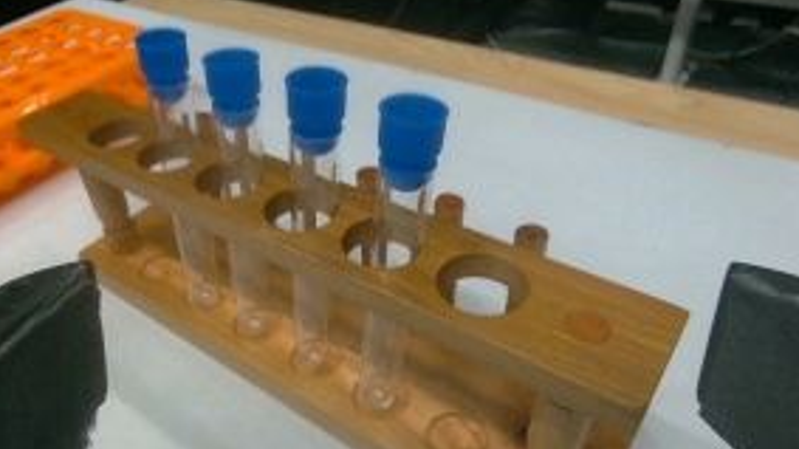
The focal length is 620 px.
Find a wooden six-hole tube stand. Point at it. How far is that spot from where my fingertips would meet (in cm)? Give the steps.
Where the fingertips would meet: pixel (386, 286), depth ≈ 11.2 cm
Wooden six-hole tube stand: pixel (532, 379), depth ≈ 13.8 cm
Ahead = object depth - fingertip depth = 13.8 - 11.2 = 2.6 cm
Right of the fingertips ≈ 3.5 cm
Down from the fingertips ≈ 2.2 cm
Straight-line distance = √(ahead² + right² + down²) = √(2.6² + 3.5² + 2.2²) = 4.9 cm
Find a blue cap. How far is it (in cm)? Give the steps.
Location: (410, 114)
Edge pixels: (413, 94), (413, 187)
Size in the image = 187 - 94 = 93 px
Real size ≈ 2.2 cm
Depth = focal length × real size / size in the image = 620 × 2.2 / 93 = 14.7 cm
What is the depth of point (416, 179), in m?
0.149
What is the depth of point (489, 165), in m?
0.340
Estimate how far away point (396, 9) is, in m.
1.627
